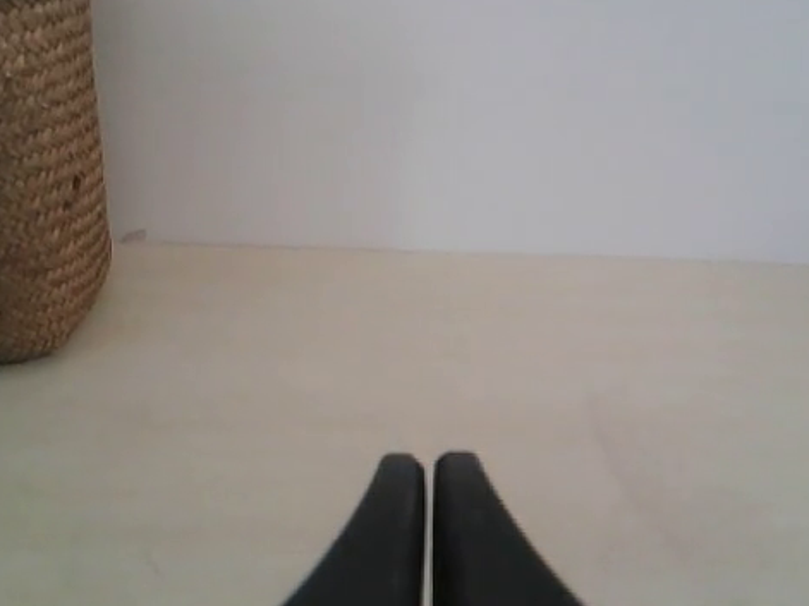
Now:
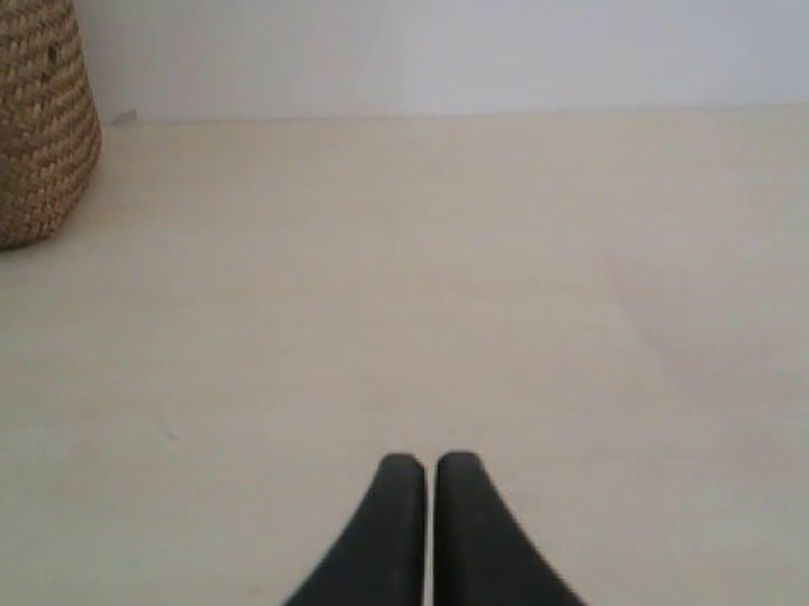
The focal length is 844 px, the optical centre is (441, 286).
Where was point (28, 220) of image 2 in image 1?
[33, 337]
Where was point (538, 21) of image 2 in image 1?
[534, 173]
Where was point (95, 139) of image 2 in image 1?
[105, 260]
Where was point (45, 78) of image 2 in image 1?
[67, 204]
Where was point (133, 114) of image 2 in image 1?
[142, 233]
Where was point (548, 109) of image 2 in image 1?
[540, 252]
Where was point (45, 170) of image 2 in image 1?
[56, 290]
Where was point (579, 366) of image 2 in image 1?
[560, 518]
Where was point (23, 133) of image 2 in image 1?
[40, 255]
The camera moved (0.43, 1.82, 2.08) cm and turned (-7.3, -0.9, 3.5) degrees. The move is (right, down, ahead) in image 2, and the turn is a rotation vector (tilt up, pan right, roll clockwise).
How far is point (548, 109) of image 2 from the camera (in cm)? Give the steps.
Match in image 1: (540, 252)
Lens distortion: small
With the camera's turn undone = (540, 252) rotated by (7.3, 0.9, -3.5) degrees = (549, 137)
Shift in y = 137 − 109 = 28 px
Pixels from centre = 137 − 286 = -149 px
Depth = (focal length × move down − pixels from centre × move ahead) / shift = (844 × 1.82 − (-149) × 2.08) / 28 = (1536.08 − (-309.92)) / 28 = 1846 / 28 = 65.9 cm
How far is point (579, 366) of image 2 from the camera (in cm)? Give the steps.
Match in image 1: (560, 518)
Lens distortion: small
With the camera's turn undone = (560, 518) rotated by (7.3, 0.9, -3.5) degrees = (581, 398)
Shift in y = 398 − 366 = 32 px
Pixels from centre = 398 − 286 = 112 px
Depth = (focal length × move down − pixels from centre × move ahead) / shift = (844 × 1.82 − 112 × 2.08) / 32 = (1536.08 − 232.96) / 32 = 1303.12 / 32 = 40.7 cm
